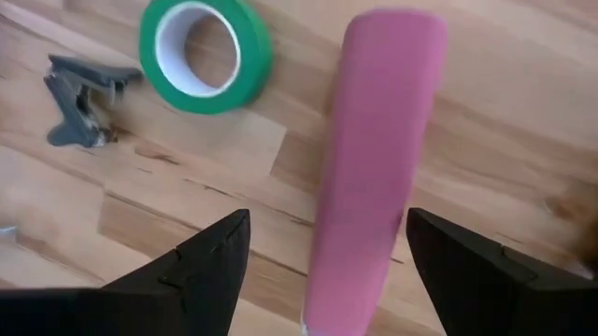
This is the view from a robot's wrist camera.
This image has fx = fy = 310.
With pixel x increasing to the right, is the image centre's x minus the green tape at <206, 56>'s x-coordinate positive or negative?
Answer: positive
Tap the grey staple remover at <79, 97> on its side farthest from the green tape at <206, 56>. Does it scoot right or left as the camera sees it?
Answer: right
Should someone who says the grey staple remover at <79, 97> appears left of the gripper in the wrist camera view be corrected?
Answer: no
